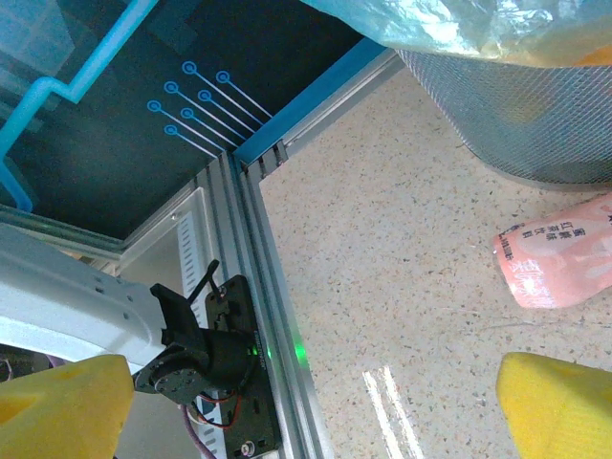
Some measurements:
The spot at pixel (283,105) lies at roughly 54.7 cm from the camera.
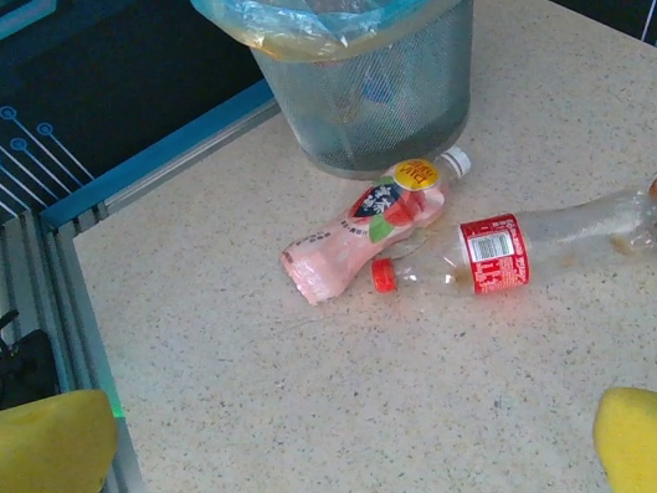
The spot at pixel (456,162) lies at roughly 46.5 cm from the camera.
